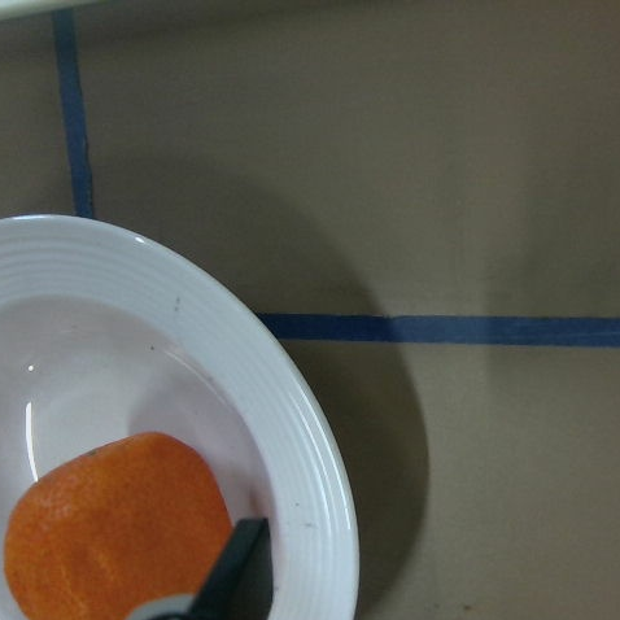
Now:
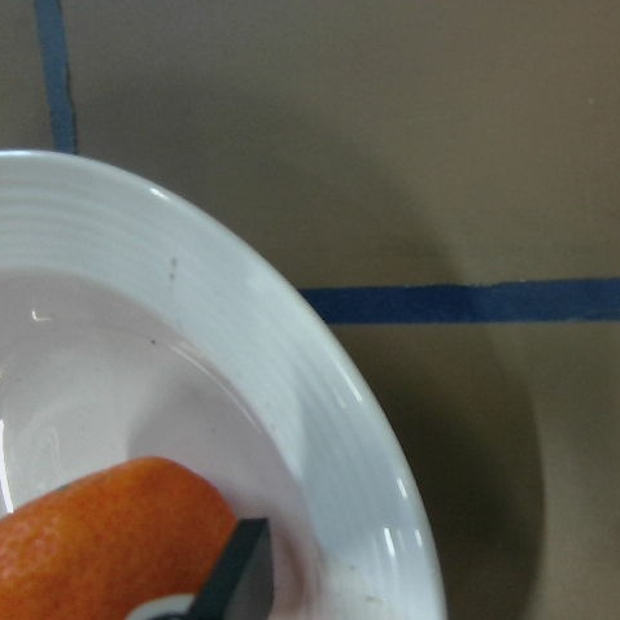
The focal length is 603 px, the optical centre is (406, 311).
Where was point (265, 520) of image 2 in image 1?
on the gripper
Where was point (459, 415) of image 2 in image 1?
[373, 404]
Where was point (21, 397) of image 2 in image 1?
[44, 386]
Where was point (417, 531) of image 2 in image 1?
[338, 479]
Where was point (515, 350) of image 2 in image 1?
[410, 361]
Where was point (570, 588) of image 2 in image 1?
[444, 520]
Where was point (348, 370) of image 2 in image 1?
[295, 375]
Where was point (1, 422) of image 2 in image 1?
[30, 403]
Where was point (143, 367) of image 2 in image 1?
[145, 366]
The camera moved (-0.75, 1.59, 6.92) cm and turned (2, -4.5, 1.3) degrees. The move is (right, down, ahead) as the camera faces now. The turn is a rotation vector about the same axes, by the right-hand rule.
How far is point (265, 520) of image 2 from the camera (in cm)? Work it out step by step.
Same point in image 1: it moves with the camera, so can't triangulate
Depth by eye ~ 14.2 cm
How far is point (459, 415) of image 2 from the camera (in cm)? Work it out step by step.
Same point in image 1: (373, 404)
Lens distortion: small
Without the rotation = (373, 404) rotated by (-2, 4.5, -1.3) degrees = (423, 426)
Shift in x = 423 - 459 = -36 px
Pixels from centre = 423 - 406 = 17 px
Depth = (focal length * move right - pixels from centre * move ahead) / shift = (603 * (-0.75) - 17 * 6.92) / (-36) = (-452.25 - 117.64) / (-36) = -569.89 / (-36) = 15.8 cm
